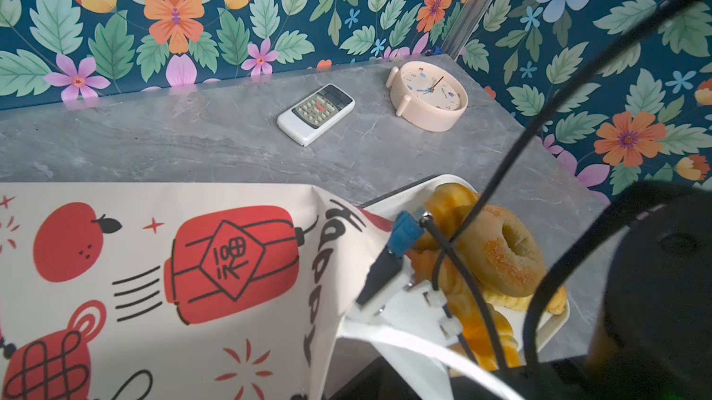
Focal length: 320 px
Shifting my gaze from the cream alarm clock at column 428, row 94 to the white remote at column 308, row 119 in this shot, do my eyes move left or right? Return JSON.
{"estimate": "left"}
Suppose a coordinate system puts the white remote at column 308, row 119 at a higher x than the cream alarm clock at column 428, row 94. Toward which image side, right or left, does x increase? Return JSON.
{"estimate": "left"}
